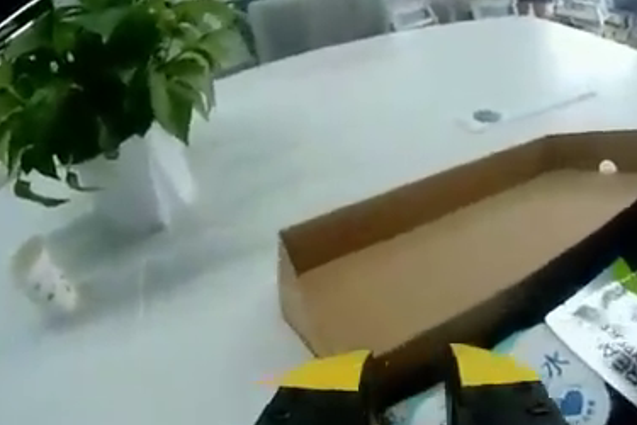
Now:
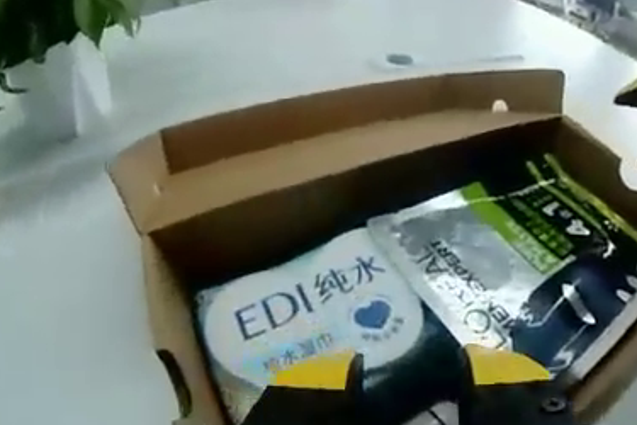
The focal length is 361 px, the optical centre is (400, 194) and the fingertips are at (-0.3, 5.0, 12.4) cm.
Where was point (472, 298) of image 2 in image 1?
out of view
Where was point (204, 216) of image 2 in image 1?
[419, 338]
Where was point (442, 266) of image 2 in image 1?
[615, 348]
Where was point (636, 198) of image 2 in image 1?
out of view
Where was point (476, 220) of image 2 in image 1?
[629, 297]
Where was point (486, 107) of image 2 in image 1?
[593, 168]
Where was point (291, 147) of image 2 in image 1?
[414, 234]
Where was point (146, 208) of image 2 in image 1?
[307, 321]
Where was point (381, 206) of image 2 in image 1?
[551, 299]
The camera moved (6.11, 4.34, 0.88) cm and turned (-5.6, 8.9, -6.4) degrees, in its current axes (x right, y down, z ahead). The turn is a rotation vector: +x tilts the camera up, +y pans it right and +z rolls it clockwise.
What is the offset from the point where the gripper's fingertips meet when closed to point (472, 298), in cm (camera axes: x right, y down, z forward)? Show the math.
Same point in image 1: out of view, so can't triangulate
Depth ≈ 16.0 cm
Right of the camera ≈ 3.3 cm
Down from the camera ≈ 4.8 cm
Offset = (right, down, depth) - fingertips = (3.3, 4.8, 16.0) - (-0.3, 5.0, 12.4) = (3.6, -0.2, 3.6) cm
Between the fingers? no
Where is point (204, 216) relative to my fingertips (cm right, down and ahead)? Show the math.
Same point in image 1: (419, 338)
Lens distortion: too large to triangulate
Depth ≈ 15.3 cm
Right of the camera ≈ -9.3 cm
Down from the camera ≈ 1.0 cm
Offset = (right, down, depth) - fingertips = (-9.3, 1.0, 15.3) - (-0.3, 5.0, 12.4) = (-9.0, -4.0, 2.9) cm
Between the fingers? no
